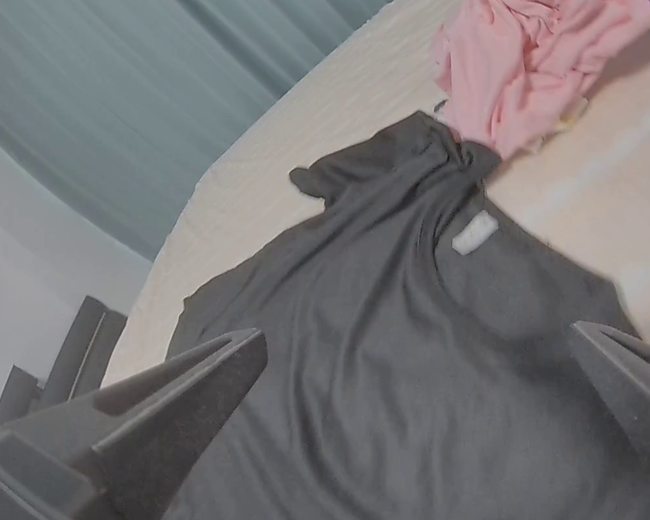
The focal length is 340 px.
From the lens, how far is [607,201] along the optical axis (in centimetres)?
15.2

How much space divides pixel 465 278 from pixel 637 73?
0.676 ft

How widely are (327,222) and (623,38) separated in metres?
0.316

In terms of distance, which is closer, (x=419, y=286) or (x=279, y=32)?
(x=419, y=286)

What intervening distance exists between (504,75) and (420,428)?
24.3 cm

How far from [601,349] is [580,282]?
0.102 m

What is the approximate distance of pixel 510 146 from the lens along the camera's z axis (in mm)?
205

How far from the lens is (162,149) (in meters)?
1.842

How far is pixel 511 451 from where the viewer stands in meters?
0.144

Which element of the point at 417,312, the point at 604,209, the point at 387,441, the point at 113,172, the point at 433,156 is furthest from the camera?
the point at 113,172

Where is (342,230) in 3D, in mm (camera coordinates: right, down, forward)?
(17, -29, 343)

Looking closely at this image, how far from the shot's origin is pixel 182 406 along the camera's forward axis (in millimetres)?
73

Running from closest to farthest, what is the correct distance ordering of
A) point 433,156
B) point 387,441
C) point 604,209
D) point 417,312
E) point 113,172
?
point 604,209 → point 387,441 → point 417,312 → point 433,156 → point 113,172

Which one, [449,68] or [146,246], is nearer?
[449,68]

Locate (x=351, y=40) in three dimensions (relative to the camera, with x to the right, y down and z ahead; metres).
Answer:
(0.060, -0.728, 0.974)

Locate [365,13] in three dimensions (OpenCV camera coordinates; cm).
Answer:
(13.3, -105.6, 120.7)

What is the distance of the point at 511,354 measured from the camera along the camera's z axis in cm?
16.6

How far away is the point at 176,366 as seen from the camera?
0.081 metres

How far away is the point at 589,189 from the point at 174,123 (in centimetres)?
195.6

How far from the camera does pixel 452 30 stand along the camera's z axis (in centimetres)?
24.0

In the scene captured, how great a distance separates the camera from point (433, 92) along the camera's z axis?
0.366 metres

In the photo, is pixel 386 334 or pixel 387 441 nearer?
pixel 387 441

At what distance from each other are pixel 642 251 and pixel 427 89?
1.111ft
